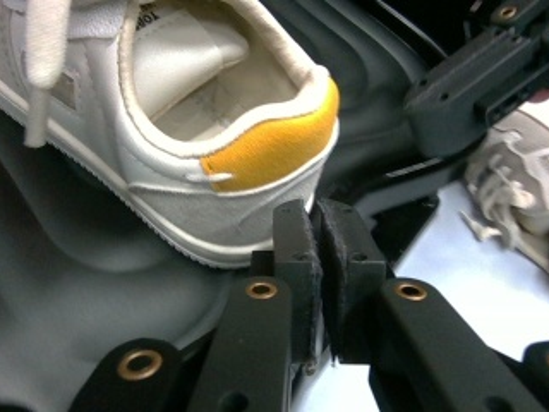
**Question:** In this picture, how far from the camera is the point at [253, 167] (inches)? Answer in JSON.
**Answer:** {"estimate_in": 4}

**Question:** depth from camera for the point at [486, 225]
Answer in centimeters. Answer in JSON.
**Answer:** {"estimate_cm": 27}

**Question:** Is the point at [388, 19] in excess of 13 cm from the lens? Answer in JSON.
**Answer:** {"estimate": true}

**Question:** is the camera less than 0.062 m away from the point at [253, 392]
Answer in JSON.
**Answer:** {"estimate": true}

